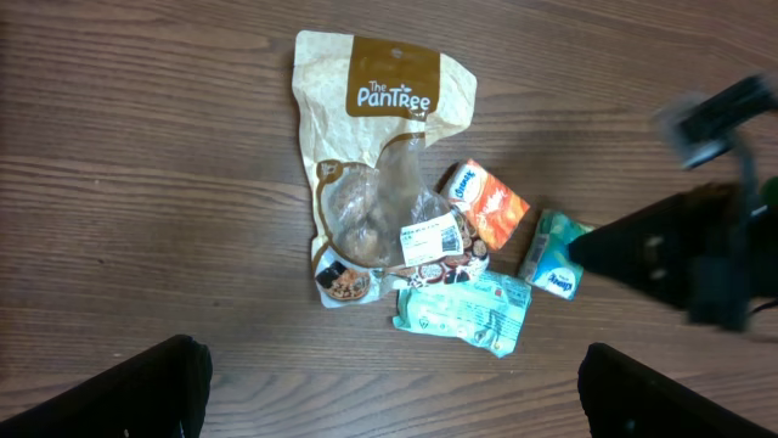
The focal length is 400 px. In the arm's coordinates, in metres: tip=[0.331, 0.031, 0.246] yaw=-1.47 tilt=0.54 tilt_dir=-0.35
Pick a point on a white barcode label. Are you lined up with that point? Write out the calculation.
White barcode label: pixel (430, 239)
Going straight down, the gripper lands at: (317, 268)
Gap right in the image ≈ 0.085 m
Gap up in the image ≈ 0.025 m
Image right, in the arm's axes = (cos(yaw), sin(yaw)) = (cos(-1.47), sin(-1.47)) = (0.101, -0.995)
Image up, in the arm's axes = (-sin(yaw), cos(yaw)) = (0.995, 0.101)
Move = gap right × image right + gap up × image up = 0.085 × (0.101, -0.995) + 0.025 × (0.995, 0.101) = (0.033, -0.082) m
Target = tip + move = (0.331, 0.031) + (0.033, -0.082) = (0.364, -0.051) m
Length of the move = √(0.033² + (-0.082)²) = 0.088 m
Lined up (within 0.02 m)? 0.088 ≥ 0.02, so no
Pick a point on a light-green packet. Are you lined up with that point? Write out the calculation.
Light-green packet: pixel (471, 310)
Going straight down, the gripper lands at: (317, 268)
Gap right in the image ≈ 0.133 m
Gap up in the image ≈ -0.039 m
Image right, in the arm's axes = (cos(yaw), sin(yaw)) = (cos(-1.47), sin(-1.47)) = (0.101, -0.995)
Image up, in the arm's axes = (-sin(yaw), cos(yaw)) = (0.995, 0.101)
Move = gap right × image right + gap up × image up = 0.133 × (0.101, -0.995) + (-0.039) × (0.995, 0.101) = (-0.025, -0.136) m
Target = tip + move = (0.331, 0.031) + (-0.025, -0.136) = (0.306, -0.105) m
Length of the move = √((-0.025)² + (-0.136)²) = 0.138 m
Lined up (within 0.02 m)? 0.138 ≥ 0.02, so no
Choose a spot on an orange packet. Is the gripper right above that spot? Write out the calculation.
Orange packet: pixel (492, 207)
Going straight down, the gripper lands at: (317, 268)
Gap right in the image ≈ 0.152 m
Gap up in the image ≈ 0.053 m
Image right, in the arm's axes = (cos(yaw), sin(yaw)) = (cos(-1.47), sin(-1.47)) = (0.101, -0.995)
Image up, in the arm's axes = (-sin(yaw), cos(yaw)) = (0.995, 0.101)
Move = gap right × image right + gap up × image up = 0.152 × (0.101, -0.995) + 0.053 × (0.995, 0.101) = (0.068, -0.146) m
Target = tip + move = (0.331, 0.031) + (0.068, -0.146) = (0.399, -0.115) m
Length of the move = √(0.068² + (-0.146)²) = 0.161 m
Lined up (within 0.02 m)? 0.161 ≥ 0.02, so no
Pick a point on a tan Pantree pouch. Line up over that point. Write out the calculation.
Tan Pantree pouch: pixel (384, 93)
Going straight down, the gripper lands at: (317, 268)
Gap right in the image ≈ 0.043 m
Gap up in the image ≈ 0.131 m
Image right, in the arm's axes = (cos(yaw), sin(yaw)) = (cos(-1.47), sin(-1.47)) = (0.101, -0.995)
Image up, in the arm's axes = (-sin(yaw), cos(yaw)) = (0.995, 0.101)
Move = gap right × image right + gap up × image up = 0.043 × (0.101, -0.995) + 0.131 × (0.995, 0.101) = (0.135, -0.030) m
Target = tip + move = (0.331, 0.031) + (0.135, -0.030) = (0.466, 0.001) m
Length of the move = √(0.135² + (-0.030)²) = 0.138 m
Lined up before the move (within 0.02 m)? 0.138 ≥ 0.02, so no
